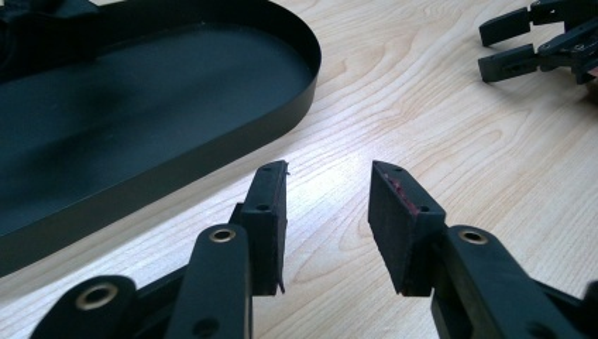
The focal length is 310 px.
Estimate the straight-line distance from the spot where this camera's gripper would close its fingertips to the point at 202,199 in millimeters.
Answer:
92

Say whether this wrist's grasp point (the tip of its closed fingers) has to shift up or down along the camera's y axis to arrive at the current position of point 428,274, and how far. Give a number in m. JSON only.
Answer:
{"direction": "down", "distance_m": 0.019}

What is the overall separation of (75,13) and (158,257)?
5.83 inches

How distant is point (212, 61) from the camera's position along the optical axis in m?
0.248

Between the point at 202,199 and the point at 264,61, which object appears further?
the point at 264,61

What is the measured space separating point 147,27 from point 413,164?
9.34 inches

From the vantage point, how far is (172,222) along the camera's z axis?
0.549 ft

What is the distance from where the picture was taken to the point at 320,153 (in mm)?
208

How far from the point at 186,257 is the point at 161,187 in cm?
4.1

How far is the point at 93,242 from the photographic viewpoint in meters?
0.156

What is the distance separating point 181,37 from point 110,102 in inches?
3.51

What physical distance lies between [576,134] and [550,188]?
76mm

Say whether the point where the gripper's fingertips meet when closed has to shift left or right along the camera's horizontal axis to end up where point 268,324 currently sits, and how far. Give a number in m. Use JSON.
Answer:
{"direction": "left", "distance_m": 0.024}

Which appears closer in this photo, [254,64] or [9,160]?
[9,160]

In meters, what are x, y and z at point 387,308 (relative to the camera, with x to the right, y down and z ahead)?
(0.044, 0.070, 0.154)

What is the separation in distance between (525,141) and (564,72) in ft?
0.442

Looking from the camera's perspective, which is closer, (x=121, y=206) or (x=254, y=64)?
(x=121, y=206)

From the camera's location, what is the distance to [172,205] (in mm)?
173

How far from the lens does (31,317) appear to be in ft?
0.442

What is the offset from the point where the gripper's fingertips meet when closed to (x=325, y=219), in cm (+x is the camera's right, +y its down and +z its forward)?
(0.5, 2.2, 6.5)

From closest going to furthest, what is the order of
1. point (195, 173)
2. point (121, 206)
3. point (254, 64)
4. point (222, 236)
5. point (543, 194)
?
point (222, 236)
point (121, 206)
point (195, 173)
point (543, 194)
point (254, 64)

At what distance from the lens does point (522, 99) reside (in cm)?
26.9

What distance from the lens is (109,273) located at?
0.486 feet

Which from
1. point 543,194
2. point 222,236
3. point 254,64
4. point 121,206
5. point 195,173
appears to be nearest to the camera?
point 222,236

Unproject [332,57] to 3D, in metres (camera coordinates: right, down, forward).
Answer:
(0.029, -0.101, 0.274)

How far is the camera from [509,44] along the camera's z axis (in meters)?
0.320

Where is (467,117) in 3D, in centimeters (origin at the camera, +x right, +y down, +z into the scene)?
(13.6, -4.2, 24.6)
